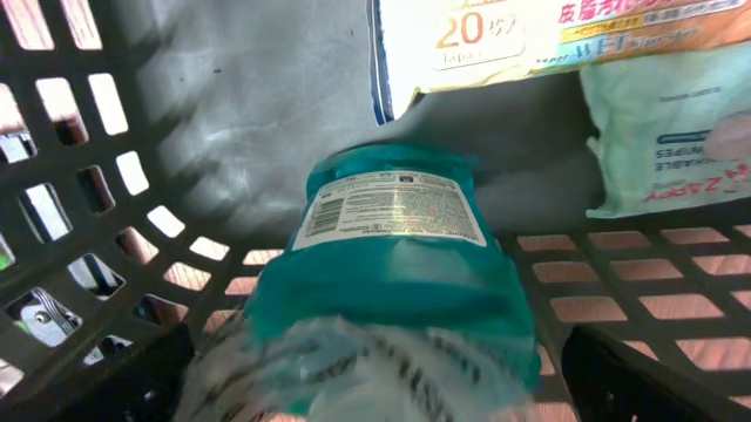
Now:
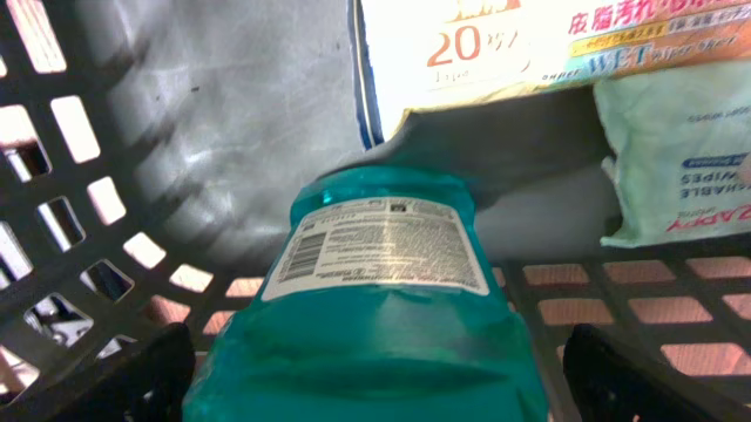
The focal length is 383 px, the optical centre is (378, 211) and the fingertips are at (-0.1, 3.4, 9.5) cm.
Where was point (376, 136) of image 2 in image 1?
[387, 113]
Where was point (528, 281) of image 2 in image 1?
[522, 248]
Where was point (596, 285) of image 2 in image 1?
[582, 251]
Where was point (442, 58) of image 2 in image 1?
[450, 40]
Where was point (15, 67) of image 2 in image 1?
[60, 42]
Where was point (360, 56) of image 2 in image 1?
[375, 40]
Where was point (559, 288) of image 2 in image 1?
[549, 254]
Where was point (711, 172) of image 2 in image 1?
[681, 148]
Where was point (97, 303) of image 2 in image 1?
[128, 264]
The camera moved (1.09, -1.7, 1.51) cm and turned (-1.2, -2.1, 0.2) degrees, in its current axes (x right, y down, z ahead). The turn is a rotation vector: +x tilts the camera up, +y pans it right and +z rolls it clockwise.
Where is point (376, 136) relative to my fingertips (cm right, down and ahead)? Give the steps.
Match in image 1: (387, 113)
Lens distortion: small
Corrected for the turn = (387, 113) rotated by (1.2, 2.1, -0.2) degrees = (401, 104)
Shift in y = 104 - 136 = -32 px
Pixels from centre = 104 - 211 = -107 px
Depth = (focal length × move down - pixels from centre × move ahead) / shift = (383 × (-1.7) - (-107) × 1.51) / (-32) = (-651.1 - (-161.57)) / (-32) = -489.53 / (-32) = 15.3 cm
Right of the camera = (x - centre x) × depth / focal length = (376 - 378) × 15.3 / 383 = -0.1 cm
Down from the camera = (y - centre y) × depth / focal length = (136 - 211) × 15.3 / 383 = -3.0 cm
From the fingertips = (right, down, depth) - fingertips = (-0.1, -3.0, 15.3) - (-0.1, 3.4, 9.5) = (0.0, -6.4, 5.8) cm
Between the fingers? no
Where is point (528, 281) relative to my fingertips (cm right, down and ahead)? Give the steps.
Match in image 1: (522, 248)
Lens distortion: small
Corrected for the turn = (522, 248) rotated by (1.2, 2.1, -0.2) degrees = (538, 240)
Shift in y = 240 - 281 = -41 px
Pixels from centre = 240 - 211 = 29 px
Depth = (focal length × move down - pixels from centre × move ahead) / shift = (383 × (-1.7) - 29 × 1.51) / (-41) = (-651.1 - 43.79) / (-41) = -694.89 / (-41) = 16.9 cm
Right of the camera = (x - centre x) × depth / focal length = (528 - 378) × 16.9 / 383 = 6.6 cm
Down from the camera = (y - centre y) × depth / focal length = (281 - 211) × 16.9 / 383 = 3.1 cm
From the fingertips = (right, down, depth) - fingertips = (6.6, 3.1, 16.9) - (-0.1, 3.4, 9.5) = (6.7, -0.3, 7.4) cm
Between the fingers? no
